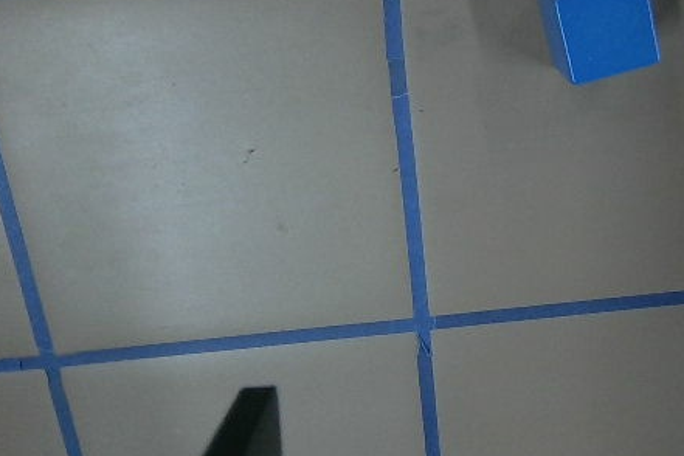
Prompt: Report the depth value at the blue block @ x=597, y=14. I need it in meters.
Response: The estimated depth of the blue block @ x=597, y=14 from the camera is 0.376 m.

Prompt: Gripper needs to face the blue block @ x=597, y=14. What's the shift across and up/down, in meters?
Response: To point right at the blue block @ x=597, y=14, I need to shift 0.069 m right and 0.097 m up.

